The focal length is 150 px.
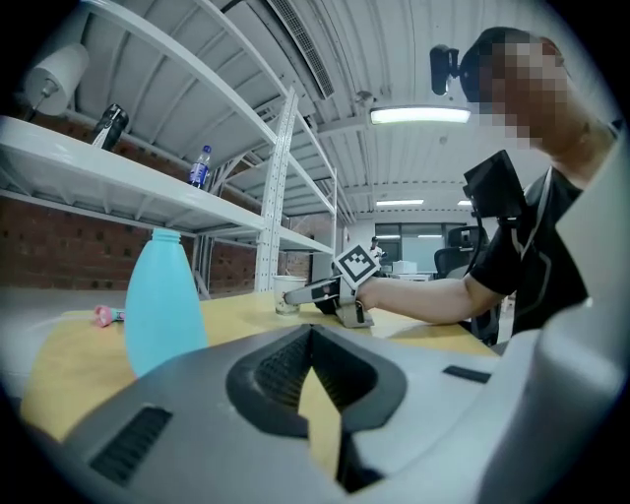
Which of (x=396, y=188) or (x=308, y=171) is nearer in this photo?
(x=308, y=171)

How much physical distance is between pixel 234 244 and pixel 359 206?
4092 millimetres

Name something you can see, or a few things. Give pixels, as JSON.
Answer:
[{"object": "container", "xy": [162, 301]}]

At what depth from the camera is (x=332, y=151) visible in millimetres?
2270

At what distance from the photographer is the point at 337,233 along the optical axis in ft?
7.595

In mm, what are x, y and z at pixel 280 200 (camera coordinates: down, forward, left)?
(-233, 648, 157)

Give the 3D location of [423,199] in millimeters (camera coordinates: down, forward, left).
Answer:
(-1441, 3447, -3011)

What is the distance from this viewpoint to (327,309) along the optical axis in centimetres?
32.1

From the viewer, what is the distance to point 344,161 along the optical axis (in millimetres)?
2544

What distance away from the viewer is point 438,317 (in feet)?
0.705

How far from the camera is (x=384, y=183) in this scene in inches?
121.59

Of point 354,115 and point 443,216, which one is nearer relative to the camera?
point 354,115

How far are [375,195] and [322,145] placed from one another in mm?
2101

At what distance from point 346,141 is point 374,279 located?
2.547 m

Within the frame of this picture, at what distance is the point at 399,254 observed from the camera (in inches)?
175.49

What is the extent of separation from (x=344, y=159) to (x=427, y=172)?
5.811 feet

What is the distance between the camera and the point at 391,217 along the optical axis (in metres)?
4.519
